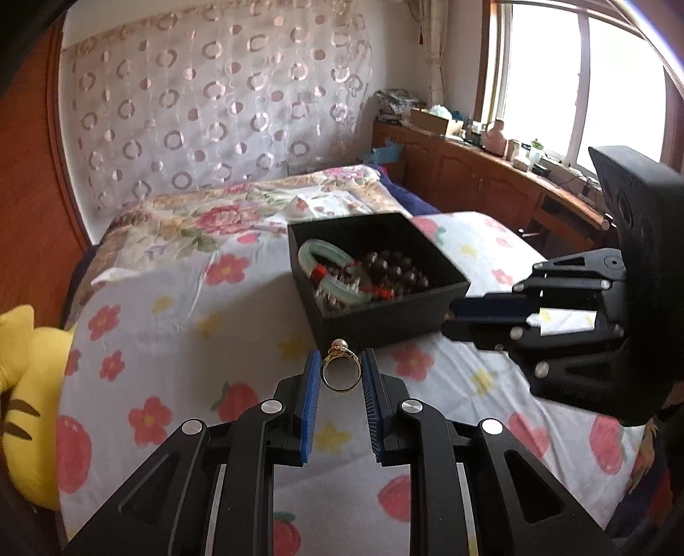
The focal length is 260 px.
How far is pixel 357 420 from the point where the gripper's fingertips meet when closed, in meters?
0.069

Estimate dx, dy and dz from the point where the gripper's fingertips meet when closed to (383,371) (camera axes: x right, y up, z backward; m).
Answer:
(0.034, -0.029, -0.069)

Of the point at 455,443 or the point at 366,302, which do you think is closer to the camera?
the point at 455,443

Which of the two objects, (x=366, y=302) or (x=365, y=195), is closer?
(x=366, y=302)

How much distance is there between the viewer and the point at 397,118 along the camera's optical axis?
5.680ft

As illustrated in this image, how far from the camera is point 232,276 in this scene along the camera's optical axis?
0.275 meters

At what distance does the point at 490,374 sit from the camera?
7.73 inches

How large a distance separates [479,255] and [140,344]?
42.8cm

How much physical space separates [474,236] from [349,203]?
0.747m

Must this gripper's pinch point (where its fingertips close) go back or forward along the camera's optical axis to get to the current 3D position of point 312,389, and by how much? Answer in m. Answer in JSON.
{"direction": "back", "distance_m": 0.042}

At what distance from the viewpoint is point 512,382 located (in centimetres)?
19.0

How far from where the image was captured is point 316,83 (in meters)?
1.503

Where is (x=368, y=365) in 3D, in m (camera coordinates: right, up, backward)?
(0.011, -0.031, -0.106)

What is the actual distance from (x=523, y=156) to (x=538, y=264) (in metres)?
1.537

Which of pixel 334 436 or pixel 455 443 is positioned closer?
pixel 455 443

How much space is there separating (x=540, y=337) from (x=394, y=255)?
16.6 cm

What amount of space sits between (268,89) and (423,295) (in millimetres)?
1976

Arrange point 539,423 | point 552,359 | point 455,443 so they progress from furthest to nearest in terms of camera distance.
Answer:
1. point 539,423
2. point 552,359
3. point 455,443

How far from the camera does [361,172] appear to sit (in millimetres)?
1269

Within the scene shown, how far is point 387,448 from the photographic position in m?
0.065

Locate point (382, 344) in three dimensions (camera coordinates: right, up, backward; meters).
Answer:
(0.034, -0.045, -0.214)

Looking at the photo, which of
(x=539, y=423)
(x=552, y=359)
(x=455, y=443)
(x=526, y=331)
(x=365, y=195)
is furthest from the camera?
(x=365, y=195)

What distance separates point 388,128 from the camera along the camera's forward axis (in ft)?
5.870

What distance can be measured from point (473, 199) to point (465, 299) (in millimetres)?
1492

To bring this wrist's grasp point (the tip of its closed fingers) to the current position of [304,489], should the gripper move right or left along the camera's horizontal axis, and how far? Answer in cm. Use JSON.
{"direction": "left", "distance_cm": 2.3}

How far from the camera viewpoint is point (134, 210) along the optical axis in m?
0.888

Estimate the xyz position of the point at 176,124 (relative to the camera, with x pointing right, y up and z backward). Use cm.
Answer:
(-113.4, 114.6, -127.0)
